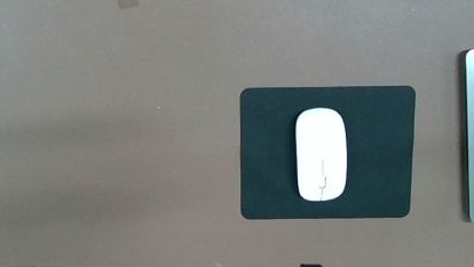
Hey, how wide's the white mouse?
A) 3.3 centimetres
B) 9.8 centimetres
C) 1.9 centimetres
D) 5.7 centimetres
D
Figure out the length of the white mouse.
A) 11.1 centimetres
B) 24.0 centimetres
A
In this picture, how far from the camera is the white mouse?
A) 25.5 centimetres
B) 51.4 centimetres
B
